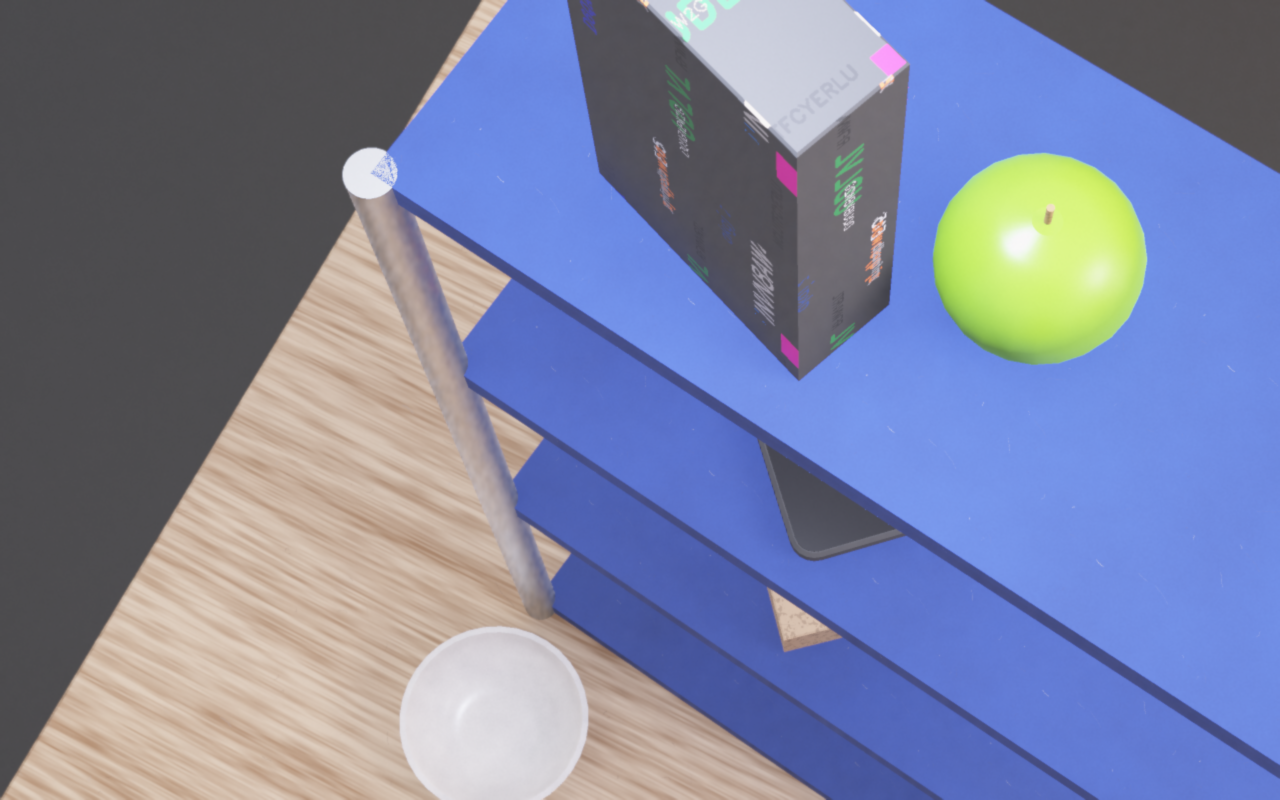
Find the distance between the bowl located at column 494, row 717 and the box located at column 756, row 152. (Unit: metres) -> 0.74
what depth is the point at column 15, row 678 at
(Unit: metres) -> 2.09
Looking at this photo, would you say the box located at column 756, row 152 is nearer to the camera than the bowl located at column 494, row 717? -> yes
Could you work out the distance between the point at column 833, row 771 and the point at column 481, row 763? (Unit: metres) -> 0.19
In this picture, how far from the camera is the point at column 1031, row 89? (Unit: metres) -> 0.83
